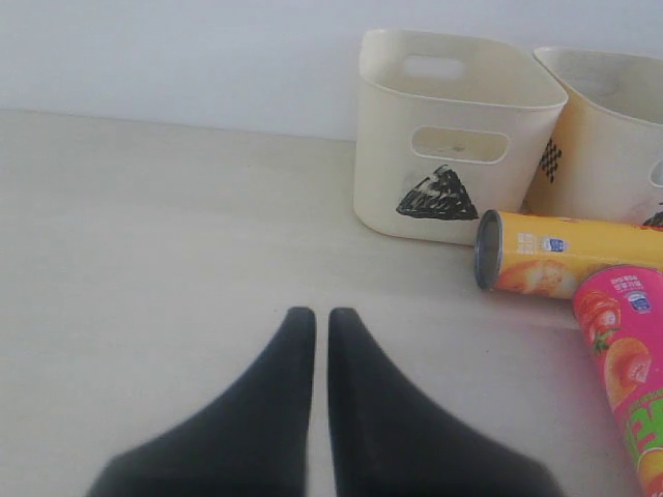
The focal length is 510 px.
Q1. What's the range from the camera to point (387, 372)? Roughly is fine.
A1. From the lens, point (387, 372) is about 8 centimeters away.

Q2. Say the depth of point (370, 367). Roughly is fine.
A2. The depth of point (370, 367) is 8 centimeters.

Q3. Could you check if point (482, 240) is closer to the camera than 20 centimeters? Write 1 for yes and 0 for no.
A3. 0

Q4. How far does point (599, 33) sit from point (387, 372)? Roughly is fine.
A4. The Euclidean distance from point (387, 372) to point (599, 33) measures 67 centimeters.

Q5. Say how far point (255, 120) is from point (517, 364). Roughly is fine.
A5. The distance from point (255, 120) to point (517, 364) is 46 centimeters.

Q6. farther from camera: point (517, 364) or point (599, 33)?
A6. From the camera's viewpoint, the farther of point (517, 364) and point (599, 33) is point (599, 33).

